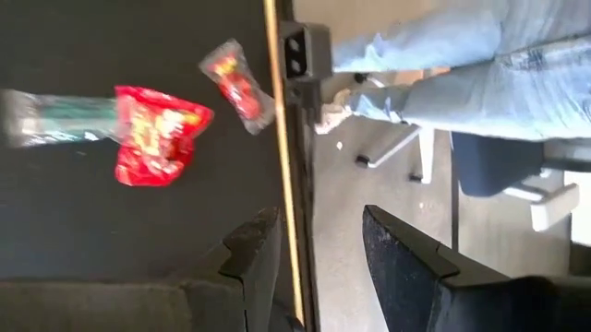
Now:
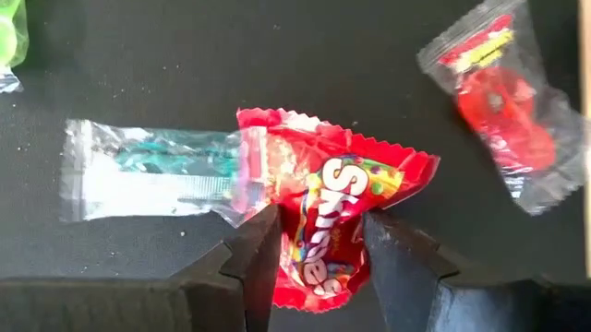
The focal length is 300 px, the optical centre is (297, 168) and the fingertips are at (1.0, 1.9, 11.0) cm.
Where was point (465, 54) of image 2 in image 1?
[219, 67]
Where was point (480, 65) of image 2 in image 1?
[226, 72]
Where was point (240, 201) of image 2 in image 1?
[120, 131]
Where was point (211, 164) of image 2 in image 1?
[102, 114]
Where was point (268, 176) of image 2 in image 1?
[134, 119]
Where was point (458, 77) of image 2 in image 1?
[217, 76]
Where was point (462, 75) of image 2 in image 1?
[219, 75]
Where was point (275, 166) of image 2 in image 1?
[137, 114]
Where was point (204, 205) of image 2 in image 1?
[101, 133]
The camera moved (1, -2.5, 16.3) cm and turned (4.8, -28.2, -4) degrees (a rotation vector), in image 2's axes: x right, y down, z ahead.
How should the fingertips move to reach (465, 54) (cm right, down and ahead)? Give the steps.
In image 1: (219, 67)
Lens distortion: small
Without the rotation = (219, 67) rotated by (-4.8, 28.2, 4) degrees = (376, 95)
Parallax in x = 376 − 465 = -89 px
Pixels from centre = 376 − 297 = 79 px
Depth = (focal length × move right − pixels from centre × move ahead) ÷ parallax = (300 × 1 − 79 × 16.3) ÷ (-89) = (300 − 1287.7) ÷ (-89) = -987.7 ÷ (-89) = 11.1 cm
Right of the camera = (x − centre x) × depth ÷ focal length = (465 − 297) × 11.1 ÷ 300 = 6.2 cm
Down from the camera = (y − centre y) × depth ÷ focal length = (54 − 168) × 11.1 ÷ 300 = -4.2 cm
Offset = (right, down, depth) − fingertips = (6.2, -4.2, 11.1) − (1.0, 1.9, 11.0) = (5.2, -6.1, 0.1) cm
If I closed now, would that point be between the fingertips? no
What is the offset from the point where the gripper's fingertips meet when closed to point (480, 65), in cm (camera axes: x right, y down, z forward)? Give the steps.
In image 1: (226, 72)
Lens distortion: small
Without the rotation = (226, 72) rotated by (-4.8, 28.2, 4) degrees = (383, 99)
Parallax in x = 383 − 480 = -97 px
Pixels from centre = 383 − 297 = 86 px
Depth = (focal length × move right − pixels from centre × move ahead) ÷ parallax = (300 × 1 − 86 × 16.3) ÷ (-97) = (300 − 1401.8) ÷ (-97) = -1101.8 ÷ (-97) = 11.4 cm
Right of the camera = (x − centre x) × depth ÷ focal length = (480 − 297) × 11.4 ÷ 300 = 7.0 cm
Down from the camera = (y − centre y) × depth ÷ focal length = (65 − 168) × 11.4 ÷ 300 = -3.9 cm
Offset = (right, down, depth) − fingertips = (7.0, -3.9, 11.4) − (1.0, 1.9, 11.0) = (6.0, -5.8, 0.4) cm
If I closed now, would that point be between the fingertips? no
